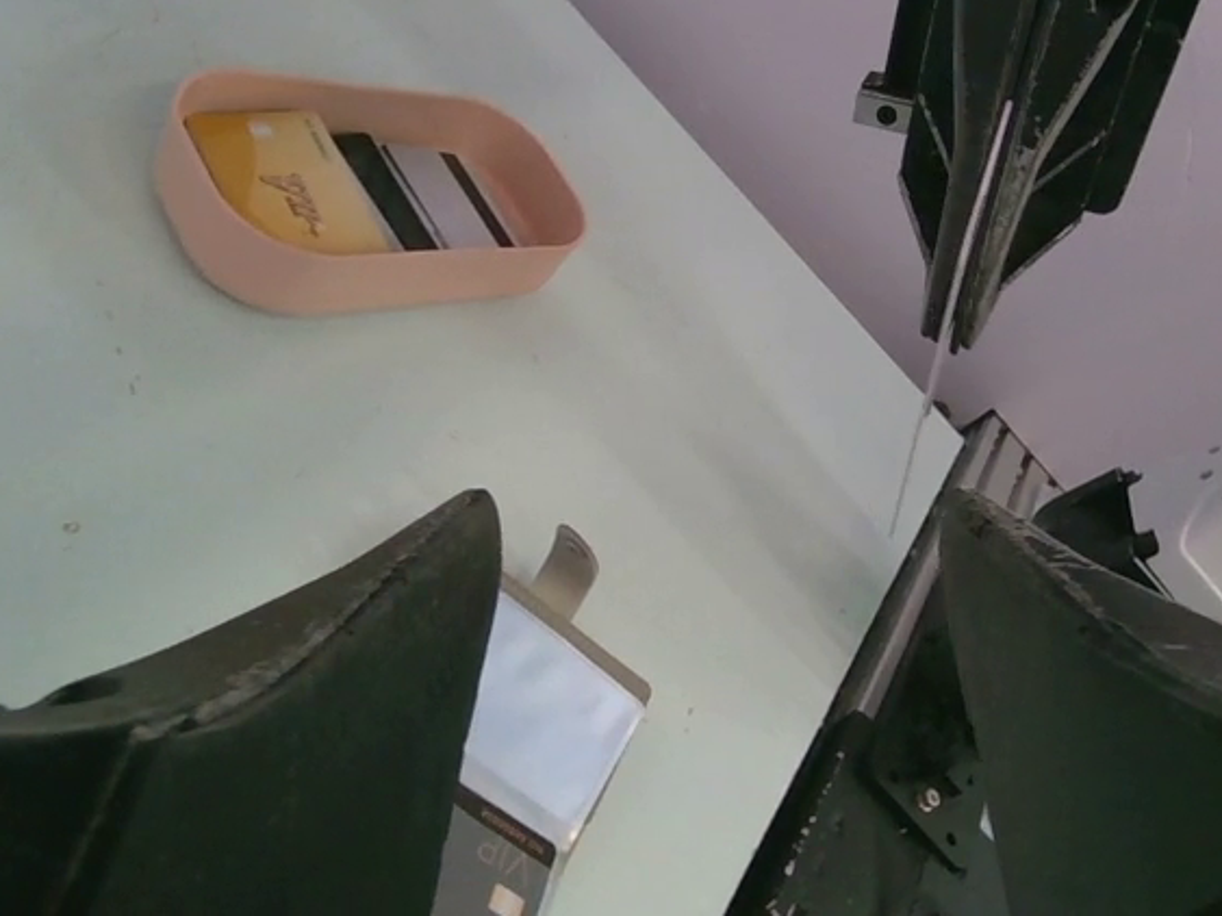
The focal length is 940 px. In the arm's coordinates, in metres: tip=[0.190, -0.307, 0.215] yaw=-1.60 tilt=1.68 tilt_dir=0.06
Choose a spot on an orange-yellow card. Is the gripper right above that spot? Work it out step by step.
Orange-yellow card: at (270, 179)
Where the gripper would land: (266, 890)
Gap right in the picture ≈ -0.099 m
Gap up in the picture ≈ 0.240 m
Picture right, in the arm's axes = (cos(yaw), sin(yaw)) = (cos(-1.60), sin(-1.60)) = (-0.029, -1.000)
Picture up, in the arm's axes = (-sin(yaw), cos(yaw)) = (1.000, -0.029)
Move = gap right × picture right + gap up × picture up = -0.099 × (-0.029, -1.000) + 0.240 × (1.000, -0.029) = (0.243, 0.092) m
New position = tip + move = (0.190, -0.307) + (0.243, 0.092) = (0.433, -0.215) m
Distance to move = √(0.243² + 0.092²) = 0.260 m
Lined up (within 0.02 m)? 0.260 ≥ 0.02, so no
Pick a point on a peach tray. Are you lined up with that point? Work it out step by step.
Peach tray: at (346, 274)
Where the gripper would land: (266, 890)
Gap right in the picture ≈ -0.058 m (as if seen from straight overhead; perspective puts the point's pixel right of the landing spot)
Gap up in the picture ≈ 0.203 m
Picture right, in the arm's axes = (cos(yaw), sin(yaw)) = (cos(-1.60), sin(-1.60)) = (-0.029, -1.000)
Picture up, in the arm's axes = (-sin(yaw), cos(yaw)) = (1.000, -0.029)
Move = gap right × picture right + gap up × picture up = -0.058 × (-0.029, -1.000) + 0.203 × (1.000, -0.029) = (0.205, 0.052) m
New position = tip + move = (0.190, -0.307) + (0.205, 0.052) = (0.395, -0.255) m
Distance to move = √(0.205² + 0.052²) = 0.211 m
Lined up (within 0.02 m)? 0.211 ≥ 0.02, so no
